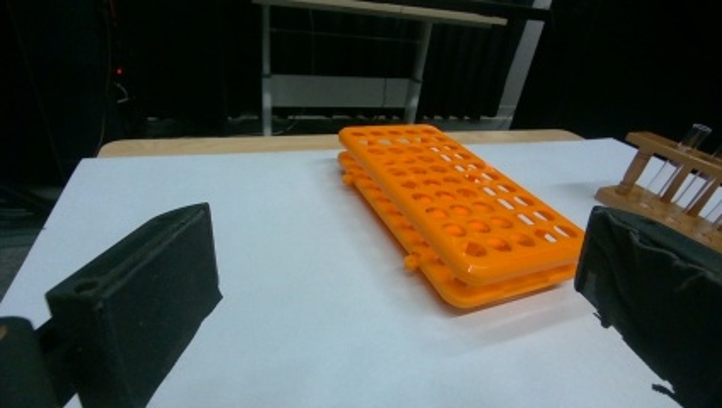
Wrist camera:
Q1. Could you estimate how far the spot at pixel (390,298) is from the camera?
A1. 267 millimetres

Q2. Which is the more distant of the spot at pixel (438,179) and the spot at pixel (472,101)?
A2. the spot at pixel (472,101)

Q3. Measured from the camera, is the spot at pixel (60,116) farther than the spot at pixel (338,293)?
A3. yep

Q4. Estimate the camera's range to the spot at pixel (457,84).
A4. 2444 millimetres

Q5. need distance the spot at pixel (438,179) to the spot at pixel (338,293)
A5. 139 millimetres

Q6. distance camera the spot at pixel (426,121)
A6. 2501 millimetres

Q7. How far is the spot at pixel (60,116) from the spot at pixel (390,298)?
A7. 1399 millimetres

